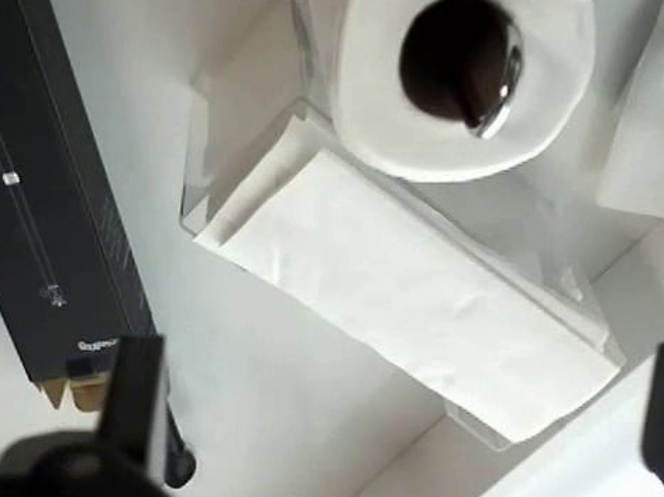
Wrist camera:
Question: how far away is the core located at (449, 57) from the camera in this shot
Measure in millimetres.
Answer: approx. 357 millimetres

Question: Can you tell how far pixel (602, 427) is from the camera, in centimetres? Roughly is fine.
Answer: approx. 76 centimetres

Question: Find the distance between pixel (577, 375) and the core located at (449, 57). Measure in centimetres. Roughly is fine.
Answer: approx. 31 centimetres

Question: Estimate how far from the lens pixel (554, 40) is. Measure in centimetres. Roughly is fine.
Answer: approx. 34 centimetres

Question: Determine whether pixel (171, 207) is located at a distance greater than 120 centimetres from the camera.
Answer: no

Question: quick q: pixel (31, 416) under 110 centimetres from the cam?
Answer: yes

